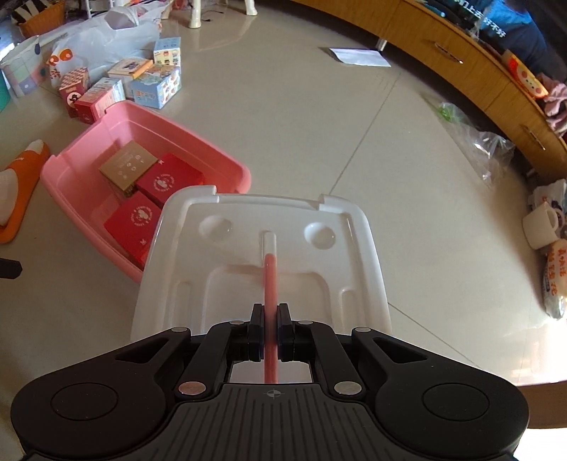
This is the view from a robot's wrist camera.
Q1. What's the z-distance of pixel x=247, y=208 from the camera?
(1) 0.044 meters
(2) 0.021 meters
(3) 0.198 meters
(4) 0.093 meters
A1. 3

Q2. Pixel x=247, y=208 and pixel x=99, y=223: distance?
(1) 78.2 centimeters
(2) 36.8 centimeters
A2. 2

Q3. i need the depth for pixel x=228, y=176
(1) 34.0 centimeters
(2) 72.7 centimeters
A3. 1

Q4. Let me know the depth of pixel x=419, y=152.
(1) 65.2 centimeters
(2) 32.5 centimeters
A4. 1

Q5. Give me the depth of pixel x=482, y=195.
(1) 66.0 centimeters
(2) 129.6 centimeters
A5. 1

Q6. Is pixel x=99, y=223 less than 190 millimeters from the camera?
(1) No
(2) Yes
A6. 1

